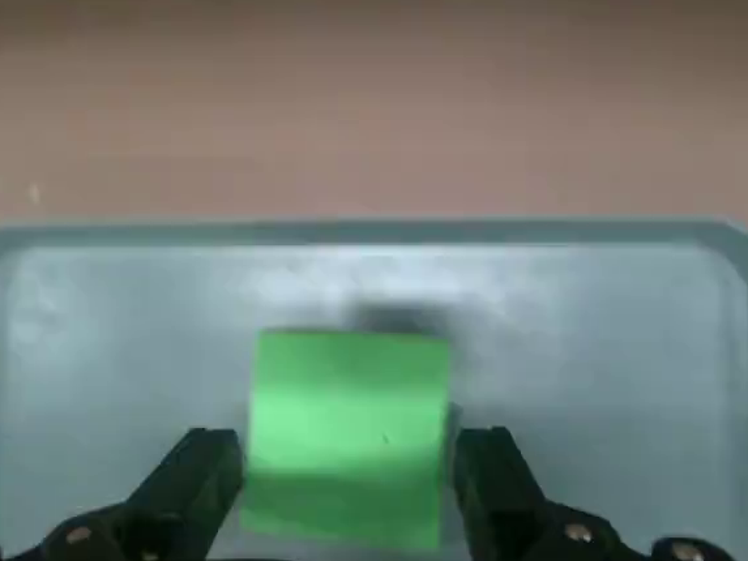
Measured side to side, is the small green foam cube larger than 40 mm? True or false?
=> true
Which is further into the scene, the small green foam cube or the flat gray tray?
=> As for the small green foam cube and the flat gray tray, the farther away is the flat gray tray.
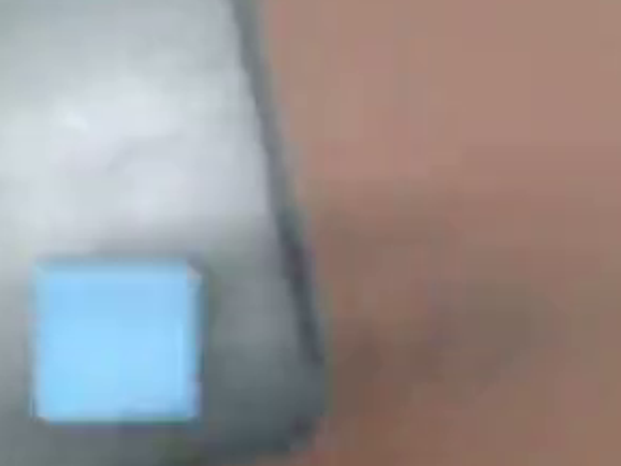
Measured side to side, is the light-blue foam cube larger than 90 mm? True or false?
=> false
